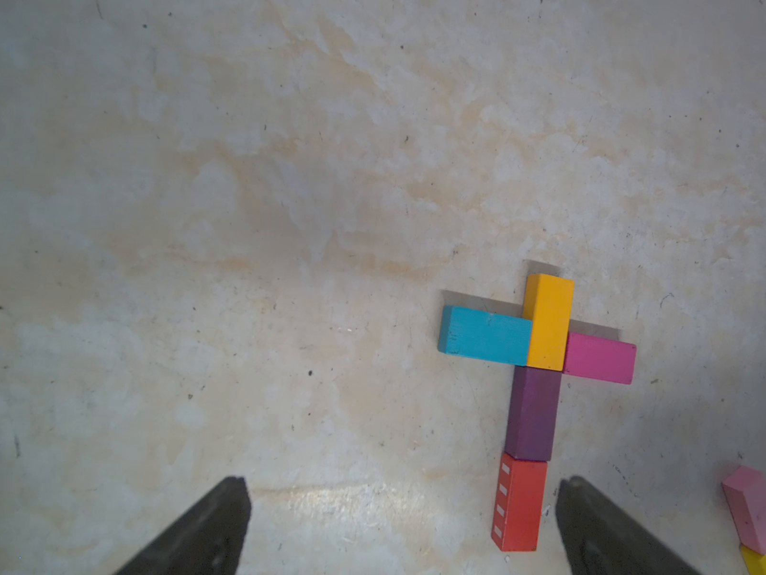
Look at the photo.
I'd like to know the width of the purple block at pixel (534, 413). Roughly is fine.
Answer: roughly 3 cm
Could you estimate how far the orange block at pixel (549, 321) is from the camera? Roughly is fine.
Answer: roughly 22 cm
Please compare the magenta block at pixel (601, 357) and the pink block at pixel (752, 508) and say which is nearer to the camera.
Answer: the magenta block
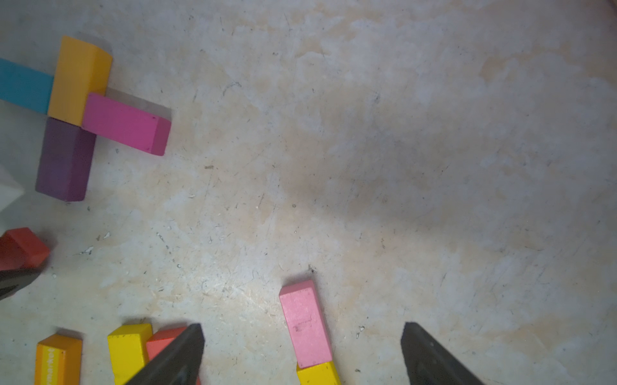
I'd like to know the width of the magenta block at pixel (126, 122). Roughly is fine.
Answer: roughly 3 cm
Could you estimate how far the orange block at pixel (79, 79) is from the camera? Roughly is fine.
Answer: roughly 16 cm
